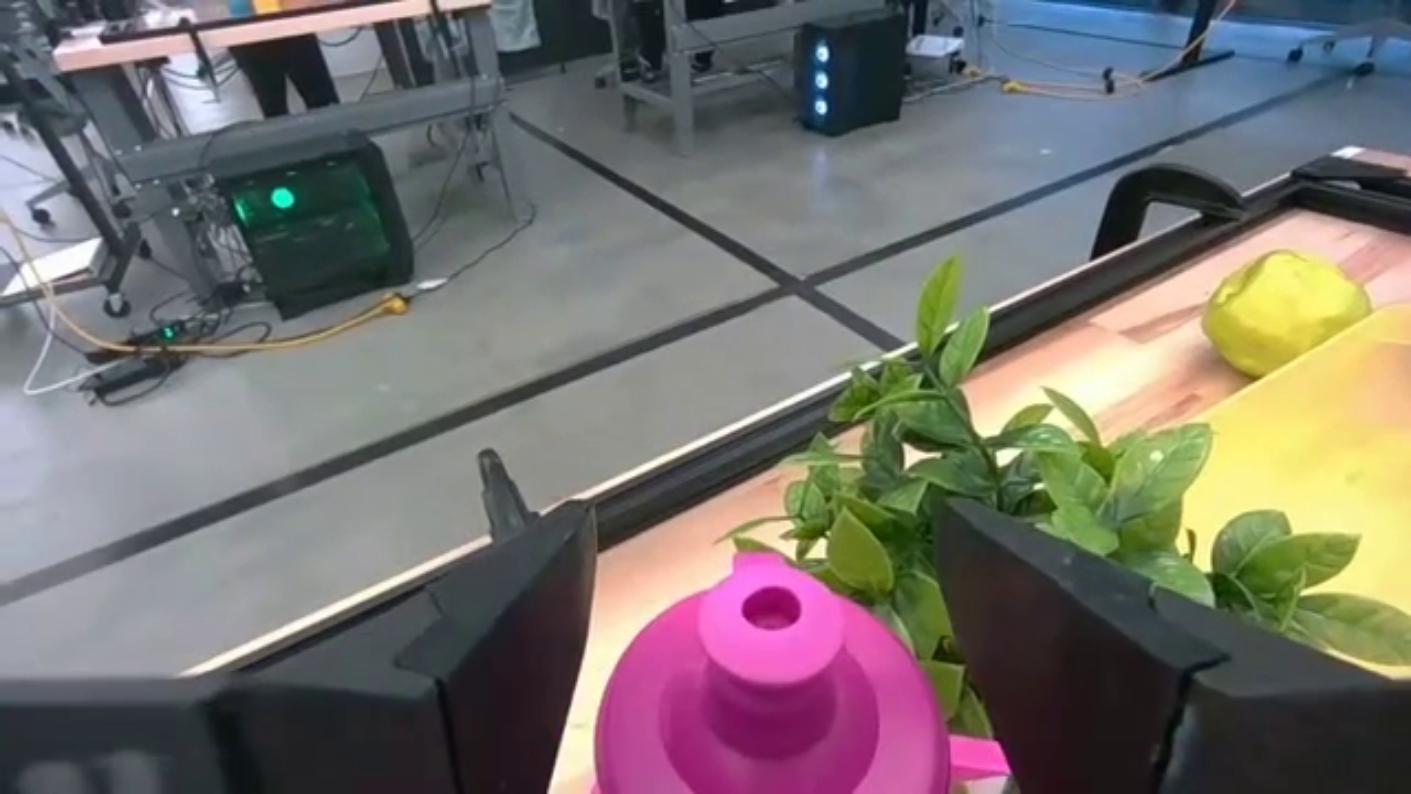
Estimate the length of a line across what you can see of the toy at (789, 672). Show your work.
Real size ≈ 4.1 cm
Edge pixels: (614, 672), (922, 672)
Size in pixels = 922 - 614 = 308 px
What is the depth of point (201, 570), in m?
1.516
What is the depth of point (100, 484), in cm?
177.1
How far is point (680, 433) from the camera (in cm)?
177.5
